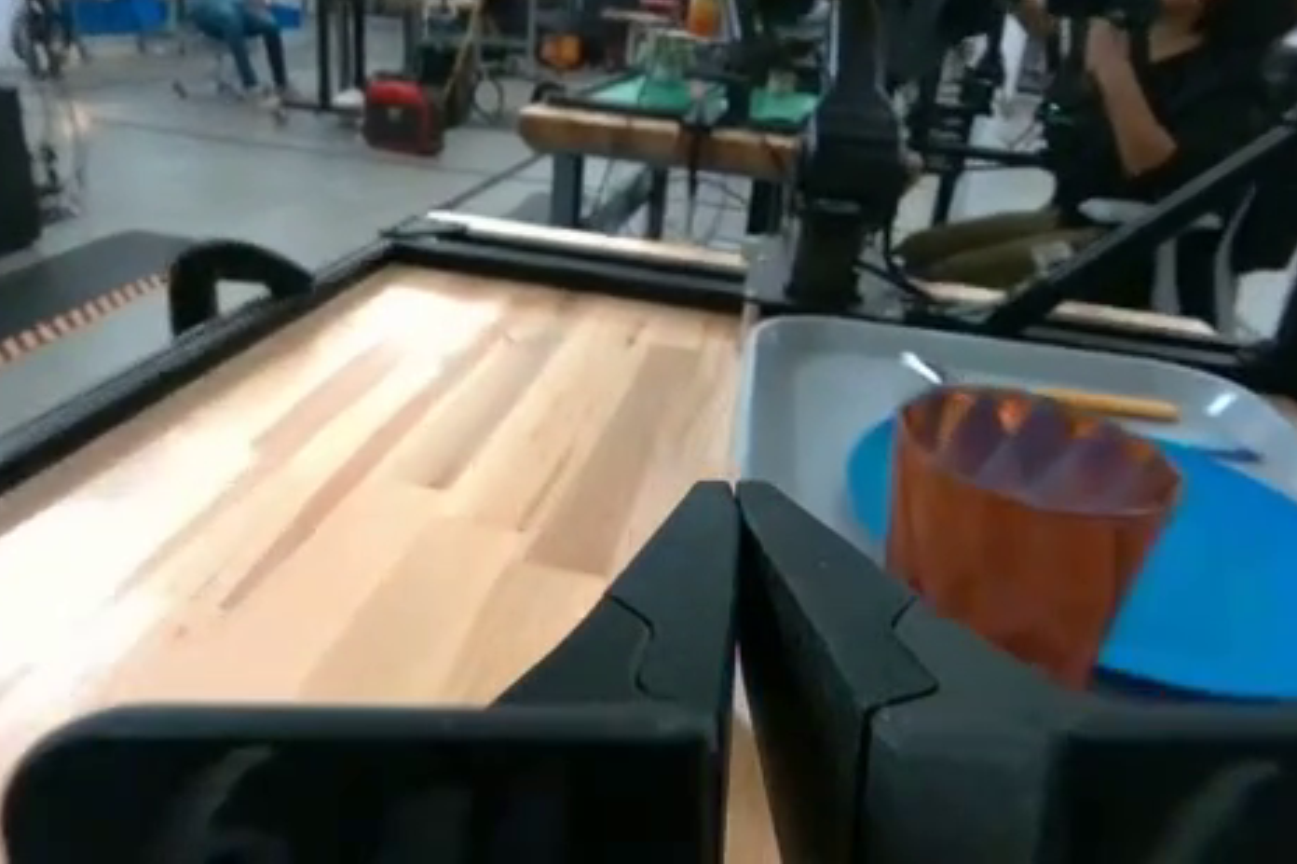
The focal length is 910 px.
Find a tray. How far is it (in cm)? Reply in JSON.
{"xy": [828, 384], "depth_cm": 62.0}
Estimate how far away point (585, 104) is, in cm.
189.6
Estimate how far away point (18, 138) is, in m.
3.092
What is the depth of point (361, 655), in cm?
34.6
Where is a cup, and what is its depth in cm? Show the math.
Position in the image: (1046, 543)
Opposite edges: (896, 457), (1133, 576)
Apparent size = √((1133 − 896)² + (576 − 457)²) = 265 px
Actual size ≈ 8.0 cm
Depth = focal length × actual size ÷ apparent size = 910 × 8.0 ÷ 265 = 27.5 cm
